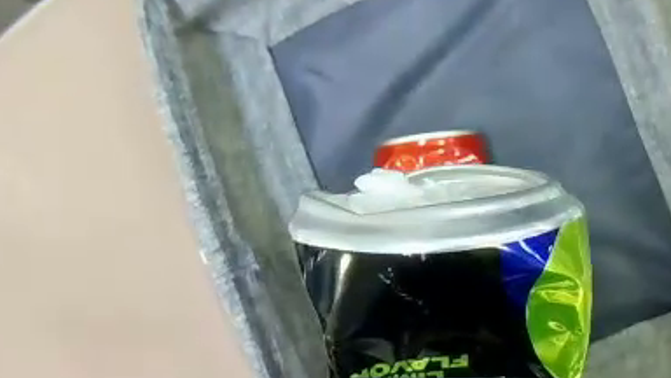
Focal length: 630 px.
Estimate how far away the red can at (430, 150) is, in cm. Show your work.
Actual size ≈ 5.1 cm
Opposite edges: (373, 158), (486, 144)
Size in the image = sqrt((486 - 373)^2 + (158 - 144)^2) = 114 px
Depth = focal length * actual size / size in the image = 630 * 5.1 / 114 = 28.2 cm
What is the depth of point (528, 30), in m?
0.29
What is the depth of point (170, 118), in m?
0.25
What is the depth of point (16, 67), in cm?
35.2
